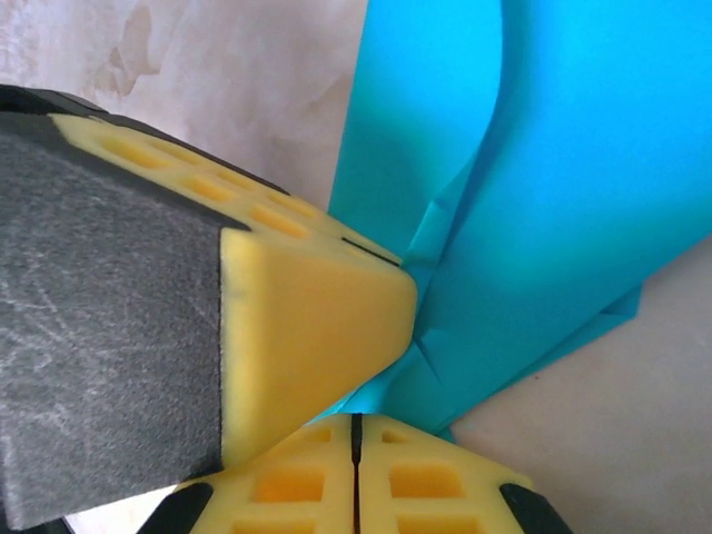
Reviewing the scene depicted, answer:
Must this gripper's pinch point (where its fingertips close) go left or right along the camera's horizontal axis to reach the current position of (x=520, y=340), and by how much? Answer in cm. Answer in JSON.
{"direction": "right", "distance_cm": 2.6}

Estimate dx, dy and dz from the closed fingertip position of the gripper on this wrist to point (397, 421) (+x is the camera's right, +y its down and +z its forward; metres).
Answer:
(0.007, -0.006, -0.008)

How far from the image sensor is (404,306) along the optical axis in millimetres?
78

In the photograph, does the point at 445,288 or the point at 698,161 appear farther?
the point at 445,288

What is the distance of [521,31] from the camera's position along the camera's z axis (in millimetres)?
65

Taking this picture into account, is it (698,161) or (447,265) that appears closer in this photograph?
(698,161)

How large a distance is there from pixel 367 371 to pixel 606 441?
0.127 feet

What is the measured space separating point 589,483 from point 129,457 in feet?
0.228

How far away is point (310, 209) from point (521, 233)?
4.3 centimetres

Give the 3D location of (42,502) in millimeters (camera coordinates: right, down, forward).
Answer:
(-44, 32, 60)

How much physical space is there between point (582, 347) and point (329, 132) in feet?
0.221

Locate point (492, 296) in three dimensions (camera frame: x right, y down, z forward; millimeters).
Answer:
(22, 4, 72)

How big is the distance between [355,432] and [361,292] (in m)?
0.029

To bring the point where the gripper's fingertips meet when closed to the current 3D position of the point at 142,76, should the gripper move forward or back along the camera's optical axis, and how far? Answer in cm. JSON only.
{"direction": "forward", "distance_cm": 6.6}

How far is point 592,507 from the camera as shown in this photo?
69mm

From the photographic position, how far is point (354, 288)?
6.7cm

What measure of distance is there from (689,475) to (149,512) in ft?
0.711

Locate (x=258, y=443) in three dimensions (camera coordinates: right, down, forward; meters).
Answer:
(-0.014, 0.024, 0.062)

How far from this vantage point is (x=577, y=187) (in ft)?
0.205

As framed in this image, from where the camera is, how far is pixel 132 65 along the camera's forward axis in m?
0.164

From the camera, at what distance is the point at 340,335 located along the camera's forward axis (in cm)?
6.8

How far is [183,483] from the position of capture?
0.064 meters

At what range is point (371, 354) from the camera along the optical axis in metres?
0.075

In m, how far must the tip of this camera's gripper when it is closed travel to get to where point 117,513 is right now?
0.214
